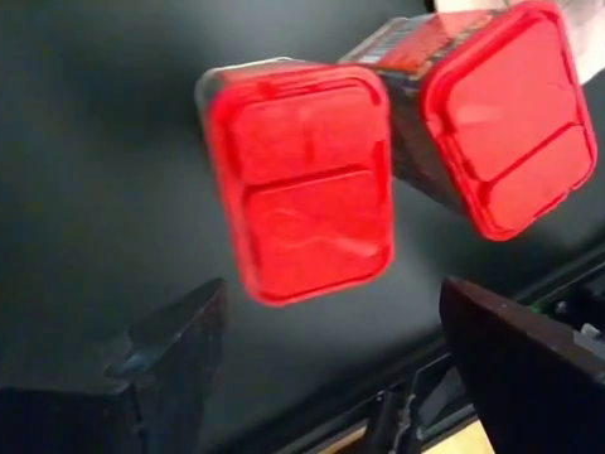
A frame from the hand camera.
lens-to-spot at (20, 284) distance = 18.9 cm
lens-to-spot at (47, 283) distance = 19.2 cm
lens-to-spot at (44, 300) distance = 19.5 cm
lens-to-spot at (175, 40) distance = 16.6 cm
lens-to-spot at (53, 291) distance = 19.4 cm
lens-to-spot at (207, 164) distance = 18.8 cm
